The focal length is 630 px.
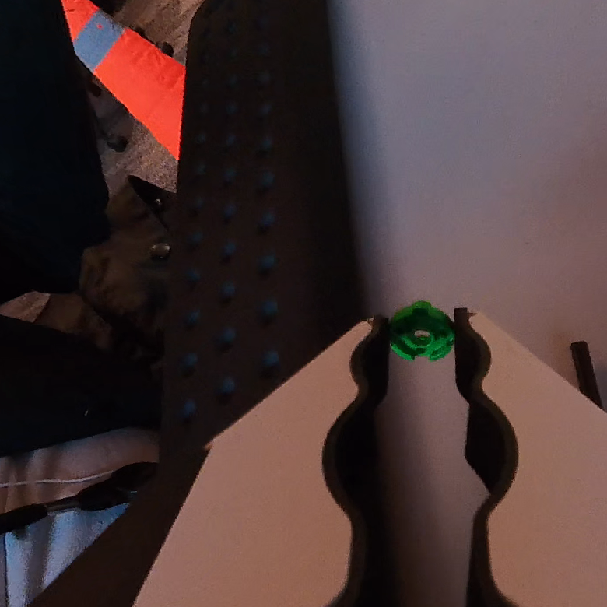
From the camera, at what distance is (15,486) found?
1.137ft

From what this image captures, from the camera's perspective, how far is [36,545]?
1.066 feet

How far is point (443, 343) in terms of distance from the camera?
142mm

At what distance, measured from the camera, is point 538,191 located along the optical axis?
19.5 cm

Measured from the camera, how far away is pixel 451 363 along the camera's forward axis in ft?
0.628

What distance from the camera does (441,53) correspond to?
0.860 ft
